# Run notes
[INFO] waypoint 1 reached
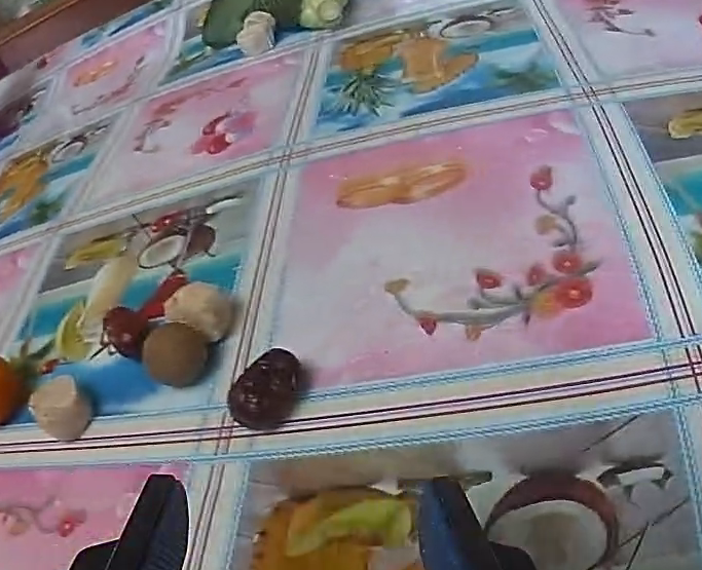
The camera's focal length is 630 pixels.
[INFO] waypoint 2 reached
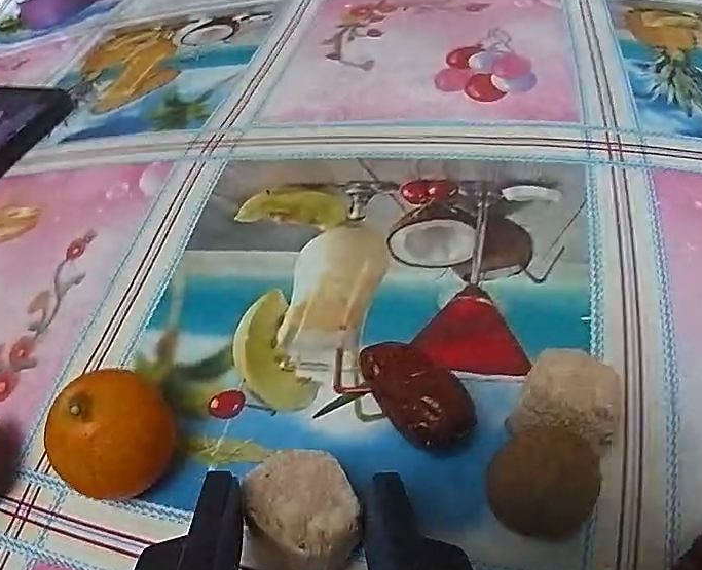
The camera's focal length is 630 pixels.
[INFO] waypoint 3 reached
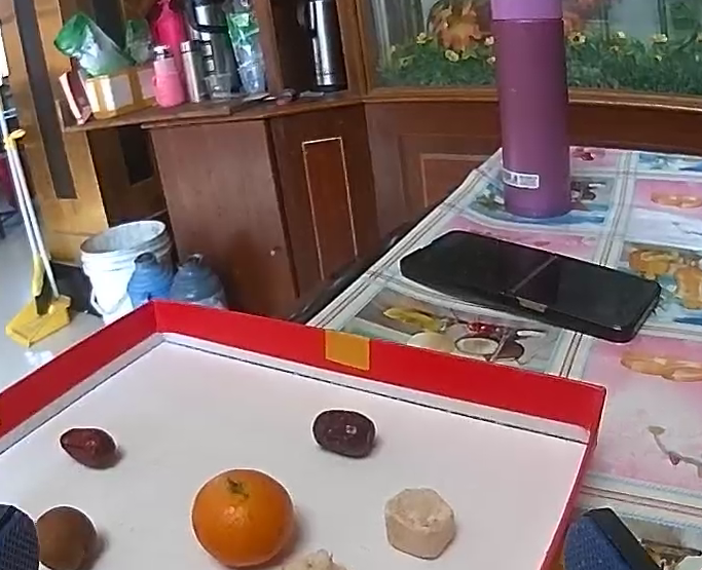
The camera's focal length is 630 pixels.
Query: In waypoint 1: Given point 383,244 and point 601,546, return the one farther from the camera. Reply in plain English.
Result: Of point 383,244 and point 601,546, the more remote from the camera is point 383,244.
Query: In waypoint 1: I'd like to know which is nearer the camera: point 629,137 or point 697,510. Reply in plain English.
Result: Of point 629,137 and point 697,510, the camera is closer to point 697,510.
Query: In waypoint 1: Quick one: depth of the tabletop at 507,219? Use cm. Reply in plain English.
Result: Looking through the camera, the tabletop at 507,219 is about 22.3 cm away.
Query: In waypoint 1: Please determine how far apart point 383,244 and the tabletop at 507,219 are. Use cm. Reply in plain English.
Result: As the crow flies, point 383,244 to the tabletop at 507,219 is 4.6 cm.
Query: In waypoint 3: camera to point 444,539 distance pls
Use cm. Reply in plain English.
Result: The distance between the camera and point 444,539 comes out to 20.3 cm.
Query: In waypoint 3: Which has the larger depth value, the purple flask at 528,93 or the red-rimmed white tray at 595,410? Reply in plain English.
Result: Measured from the camera, the farther of the purple flask at 528,93 and the red-rimmed white tray at 595,410 is the purple flask.
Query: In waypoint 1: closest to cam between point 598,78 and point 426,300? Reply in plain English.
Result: From the camera's viewpoint, the closer of point 598,78 and point 426,300 is point 426,300.
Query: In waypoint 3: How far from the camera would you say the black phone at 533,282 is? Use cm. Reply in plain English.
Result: From the lens, the black phone at 533,282 is about 39.5 cm away.
